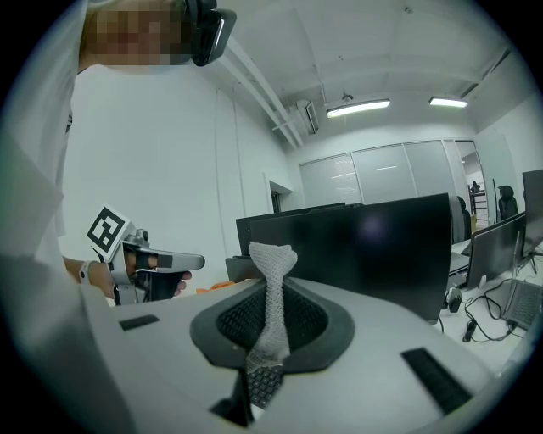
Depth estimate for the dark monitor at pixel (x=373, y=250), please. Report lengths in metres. 0.23
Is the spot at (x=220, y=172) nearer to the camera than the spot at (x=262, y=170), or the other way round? spot at (x=220, y=172)
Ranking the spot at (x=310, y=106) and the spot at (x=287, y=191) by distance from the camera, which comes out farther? spot at (x=287, y=191)
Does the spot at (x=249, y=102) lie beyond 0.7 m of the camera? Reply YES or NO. YES.
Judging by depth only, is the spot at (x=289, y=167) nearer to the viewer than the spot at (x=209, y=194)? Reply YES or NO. NO.
